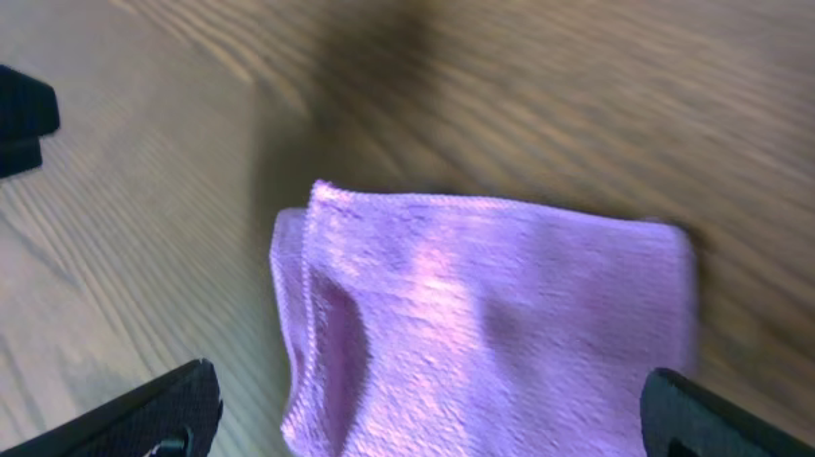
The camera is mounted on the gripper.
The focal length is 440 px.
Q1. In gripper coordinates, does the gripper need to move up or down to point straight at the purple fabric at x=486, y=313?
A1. down

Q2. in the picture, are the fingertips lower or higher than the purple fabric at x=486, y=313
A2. lower

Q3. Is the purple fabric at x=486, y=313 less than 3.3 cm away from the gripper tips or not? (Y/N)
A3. N

